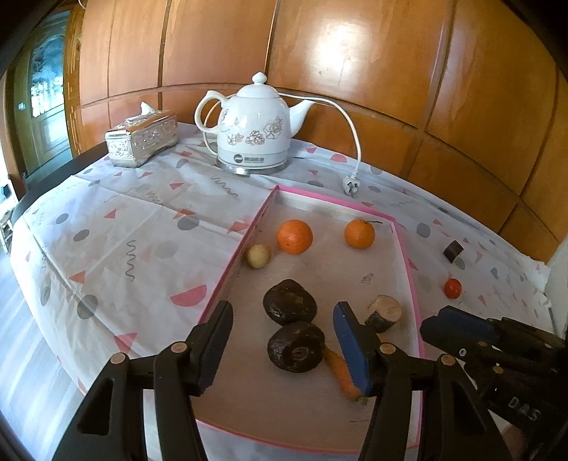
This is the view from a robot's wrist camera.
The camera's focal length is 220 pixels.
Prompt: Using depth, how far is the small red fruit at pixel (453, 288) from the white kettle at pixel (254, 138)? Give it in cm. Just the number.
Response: 39.8

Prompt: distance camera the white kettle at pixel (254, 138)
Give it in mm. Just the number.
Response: 344

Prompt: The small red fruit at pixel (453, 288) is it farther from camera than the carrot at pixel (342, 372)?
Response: yes

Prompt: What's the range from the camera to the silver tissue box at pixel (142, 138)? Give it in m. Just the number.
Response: 0.369

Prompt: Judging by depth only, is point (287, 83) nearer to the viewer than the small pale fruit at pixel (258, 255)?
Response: no

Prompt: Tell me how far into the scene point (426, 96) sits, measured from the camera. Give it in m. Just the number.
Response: 0.312

